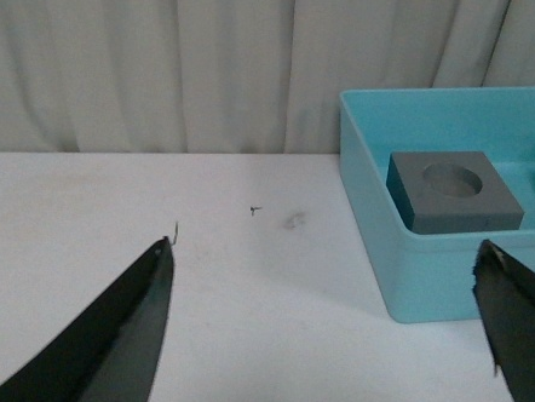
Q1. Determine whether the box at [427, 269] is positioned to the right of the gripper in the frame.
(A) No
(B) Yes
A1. B

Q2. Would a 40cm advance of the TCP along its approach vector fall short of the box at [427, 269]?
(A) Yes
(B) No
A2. B

